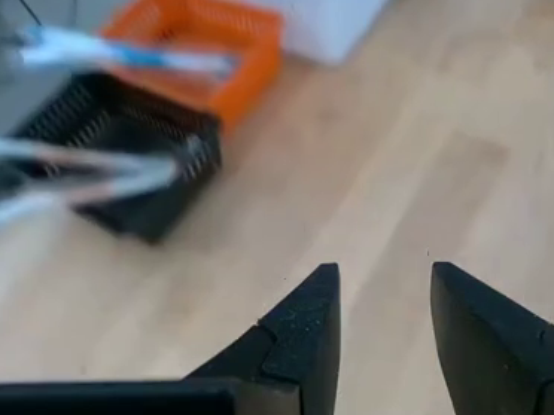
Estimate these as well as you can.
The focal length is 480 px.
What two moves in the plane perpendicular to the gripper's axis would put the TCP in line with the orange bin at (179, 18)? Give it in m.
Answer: Shift 0.168 meters left and 0.058 meters up.
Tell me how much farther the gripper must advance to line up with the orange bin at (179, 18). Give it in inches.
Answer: About 16.1 inches along the axis.
